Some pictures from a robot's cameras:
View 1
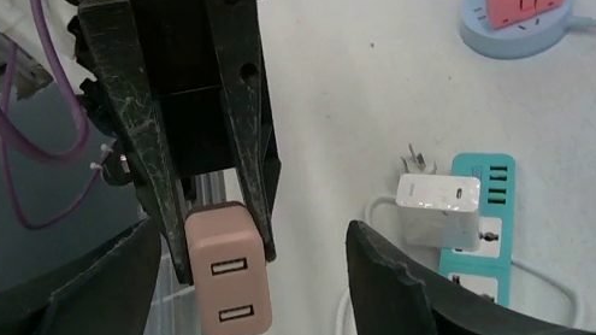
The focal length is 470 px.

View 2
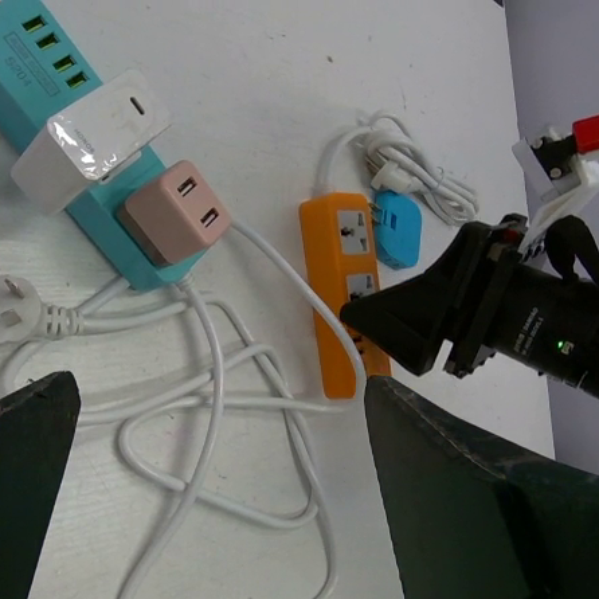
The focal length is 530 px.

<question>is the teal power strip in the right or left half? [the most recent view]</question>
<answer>Left</answer>
